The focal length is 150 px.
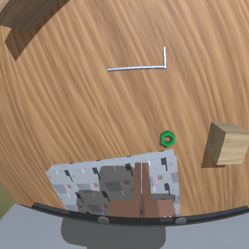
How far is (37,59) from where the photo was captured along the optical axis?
7.85 inches

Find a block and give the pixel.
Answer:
(227, 143)

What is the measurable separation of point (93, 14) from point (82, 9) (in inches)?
0.83

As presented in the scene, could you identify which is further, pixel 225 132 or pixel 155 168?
pixel 155 168

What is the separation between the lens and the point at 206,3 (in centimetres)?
14.9

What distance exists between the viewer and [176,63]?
183 millimetres

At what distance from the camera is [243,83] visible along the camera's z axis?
0.177 meters

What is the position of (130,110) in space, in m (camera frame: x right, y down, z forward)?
(0.007, -0.019, 0.210)

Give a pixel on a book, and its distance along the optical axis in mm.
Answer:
(114, 181), 222 mm

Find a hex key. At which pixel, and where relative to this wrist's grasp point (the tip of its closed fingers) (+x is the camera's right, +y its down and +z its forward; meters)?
[143, 66], offset (0.010, -0.109, 0.065)

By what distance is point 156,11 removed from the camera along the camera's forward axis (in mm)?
164

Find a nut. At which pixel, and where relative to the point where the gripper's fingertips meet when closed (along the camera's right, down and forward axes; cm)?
(169, 141), offset (5.0, -1.0, 9.1)

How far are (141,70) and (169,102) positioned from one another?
0.056 meters

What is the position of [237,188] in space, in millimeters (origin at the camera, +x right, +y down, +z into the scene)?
(227, 132, 235)

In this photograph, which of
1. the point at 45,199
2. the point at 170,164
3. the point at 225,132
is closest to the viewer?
the point at 225,132

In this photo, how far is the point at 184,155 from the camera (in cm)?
22.3

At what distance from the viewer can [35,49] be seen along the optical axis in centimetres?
19.5

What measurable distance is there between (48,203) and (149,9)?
41.5cm

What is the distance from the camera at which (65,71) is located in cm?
20.2

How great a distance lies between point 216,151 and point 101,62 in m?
0.195

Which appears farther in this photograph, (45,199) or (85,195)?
(45,199)
